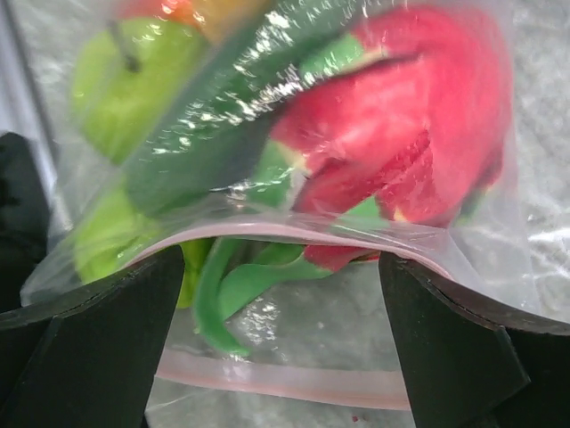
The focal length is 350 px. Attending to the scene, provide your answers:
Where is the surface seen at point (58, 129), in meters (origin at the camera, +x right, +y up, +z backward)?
(-0.161, 0.057, -0.238)

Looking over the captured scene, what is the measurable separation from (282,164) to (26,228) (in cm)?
18.7

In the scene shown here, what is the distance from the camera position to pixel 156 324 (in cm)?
12.1

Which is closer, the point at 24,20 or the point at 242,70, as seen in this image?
the point at 242,70

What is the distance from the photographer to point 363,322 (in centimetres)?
19.0

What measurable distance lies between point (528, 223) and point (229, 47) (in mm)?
172

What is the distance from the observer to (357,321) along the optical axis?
0.19 metres

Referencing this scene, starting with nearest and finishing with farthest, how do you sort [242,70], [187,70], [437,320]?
[437,320] → [242,70] → [187,70]

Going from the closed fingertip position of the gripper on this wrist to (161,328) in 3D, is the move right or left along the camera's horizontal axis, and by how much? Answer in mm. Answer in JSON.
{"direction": "left", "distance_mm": 42}

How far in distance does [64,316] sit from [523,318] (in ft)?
0.32

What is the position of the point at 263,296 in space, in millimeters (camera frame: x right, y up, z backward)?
(-16, -48, -201)

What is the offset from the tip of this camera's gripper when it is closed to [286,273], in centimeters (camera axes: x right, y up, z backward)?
(0.3, -1.1, -1.8)

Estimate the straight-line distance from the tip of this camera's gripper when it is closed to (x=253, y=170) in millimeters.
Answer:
38

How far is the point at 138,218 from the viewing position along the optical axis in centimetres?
15.3

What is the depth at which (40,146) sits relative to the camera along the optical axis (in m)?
0.24

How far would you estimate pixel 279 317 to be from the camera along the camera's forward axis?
19.8 cm

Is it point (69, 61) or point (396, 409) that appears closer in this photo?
point (396, 409)

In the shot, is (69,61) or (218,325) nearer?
(218,325)

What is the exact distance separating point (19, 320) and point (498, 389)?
3.72 inches

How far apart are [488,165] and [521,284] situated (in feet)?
0.21

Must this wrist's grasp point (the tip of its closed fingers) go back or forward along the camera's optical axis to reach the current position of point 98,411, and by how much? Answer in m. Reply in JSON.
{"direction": "back", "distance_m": 0.062}

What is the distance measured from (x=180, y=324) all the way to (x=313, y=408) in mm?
89

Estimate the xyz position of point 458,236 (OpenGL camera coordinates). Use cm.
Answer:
(8.9, -1.3, -18.7)

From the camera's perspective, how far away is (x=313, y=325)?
194 millimetres

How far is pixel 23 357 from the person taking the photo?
0.206ft

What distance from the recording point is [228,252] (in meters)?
0.16

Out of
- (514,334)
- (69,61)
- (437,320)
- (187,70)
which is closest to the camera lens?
(514,334)
